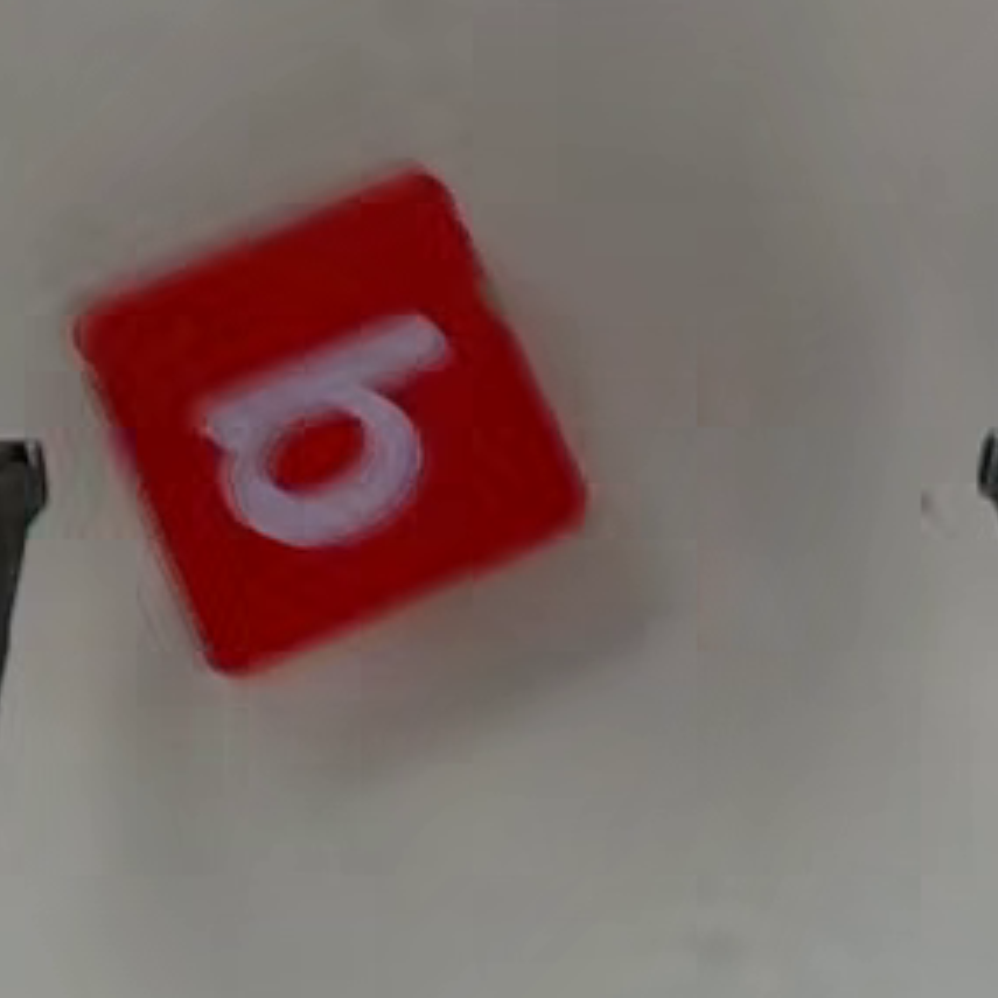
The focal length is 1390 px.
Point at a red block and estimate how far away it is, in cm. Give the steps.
Location: (320, 397)
Endpoints: (145, 499), (514, 338)
Apparent span = √((514 − 145)² + (499 − 338)²) = 403 px
Physical span ≈ 3.5 cm
Depth = focal length × physical span ÷ apparent span = 1390 × 3.5 ÷ 403 = 12.1 cm
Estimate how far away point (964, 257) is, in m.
0.142
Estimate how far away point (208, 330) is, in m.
0.121
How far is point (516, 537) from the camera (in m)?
0.122
